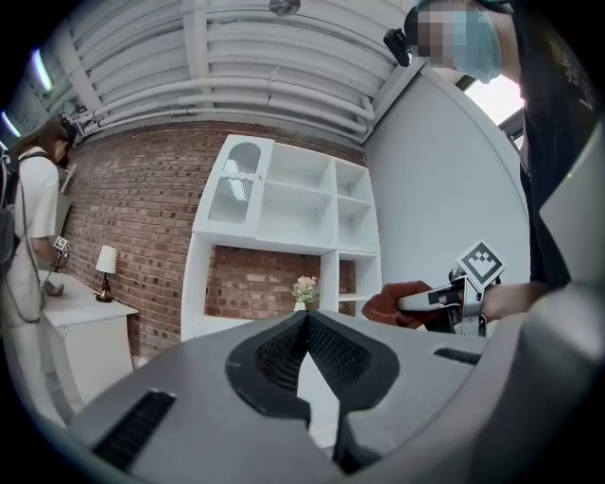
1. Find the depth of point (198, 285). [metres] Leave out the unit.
0.631
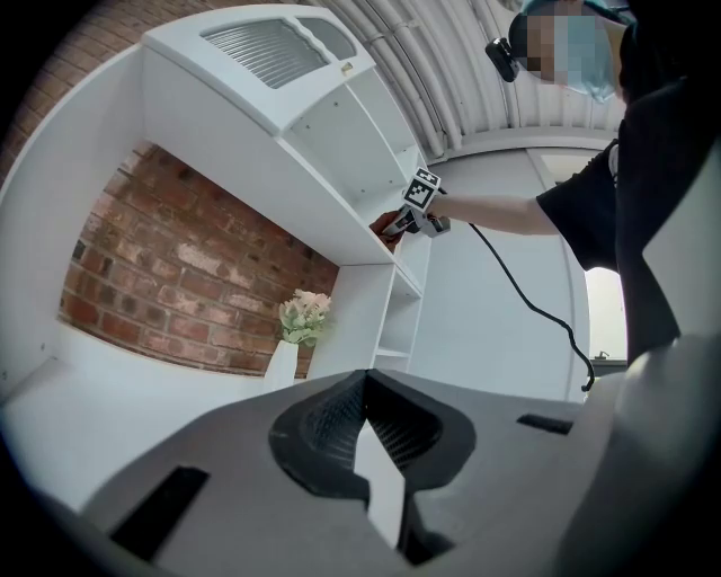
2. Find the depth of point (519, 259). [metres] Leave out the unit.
0.802
